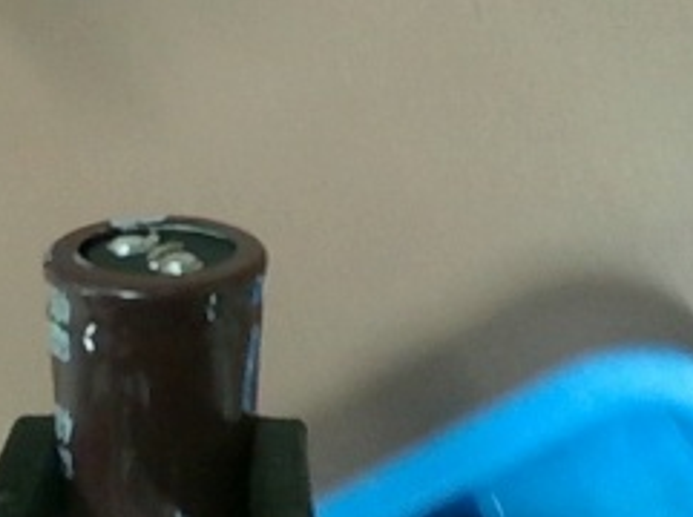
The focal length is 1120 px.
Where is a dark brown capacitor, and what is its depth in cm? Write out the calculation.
Pixel: (153, 460)
Opposite edges: (58, 465), (251, 465)
Span in pixels = 251 - 58 = 193 px
True span ≈ 2.6 cm
Depth = focal length * true span / span in pixels = 1120 * 2.6 / 193 = 15.1 cm
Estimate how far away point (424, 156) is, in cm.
31.1
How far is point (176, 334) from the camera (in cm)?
14.2
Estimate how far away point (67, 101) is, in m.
0.33
